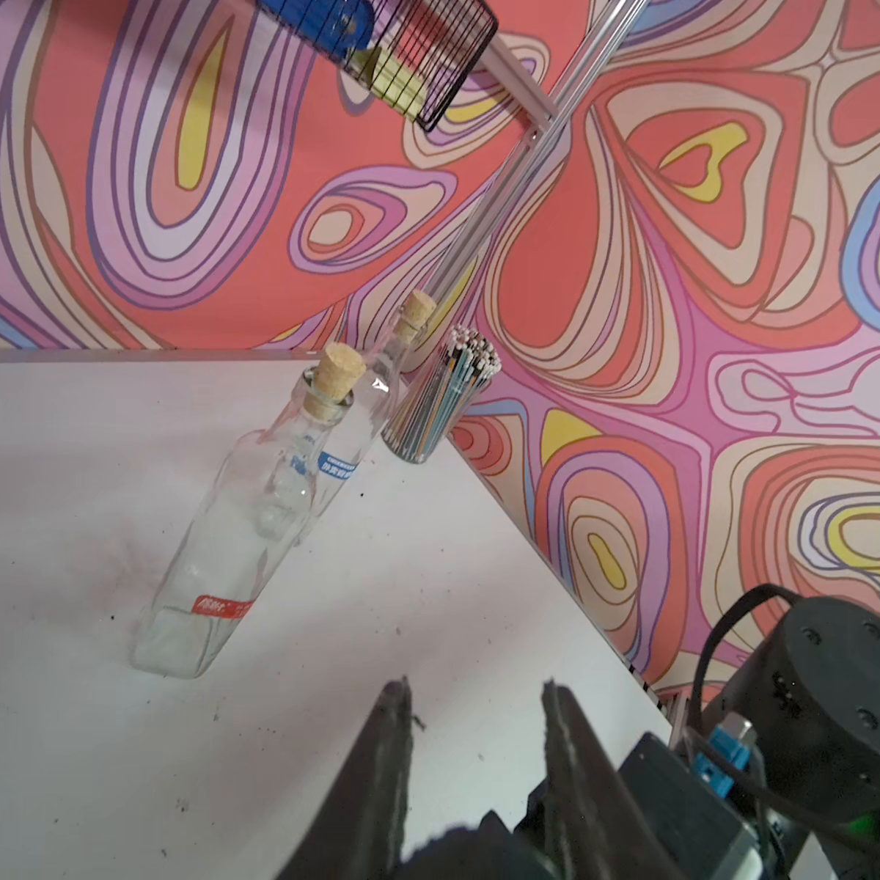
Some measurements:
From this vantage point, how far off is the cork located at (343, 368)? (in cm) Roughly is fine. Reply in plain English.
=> Relative to the camera, the cork located at (343, 368) sits at a depth of 25 centimeters.
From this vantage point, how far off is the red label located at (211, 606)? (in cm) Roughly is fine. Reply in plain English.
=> Relative to the camera, the red label located at (211, 606) sits at a depth of 31 centimeters.
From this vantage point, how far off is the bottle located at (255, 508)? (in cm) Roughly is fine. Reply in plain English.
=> Relative to the camera, the bottle located at (255, 508) sits at a depth of 28 centimeters.
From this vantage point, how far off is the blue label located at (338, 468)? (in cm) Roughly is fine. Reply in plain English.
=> Relative to the camera, the blue label located at (338, 468) sits at a depth of 44 centimeters.
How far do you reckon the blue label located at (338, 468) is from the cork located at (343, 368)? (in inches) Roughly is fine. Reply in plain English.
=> The Euclidean distance from the blue label located at (338, 468) to the cork located at (343, 368) measures 8 inches.
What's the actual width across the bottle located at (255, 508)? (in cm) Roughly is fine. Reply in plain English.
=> The physical width of the bottle located at (255, 508) comes out to 6 centimeters.
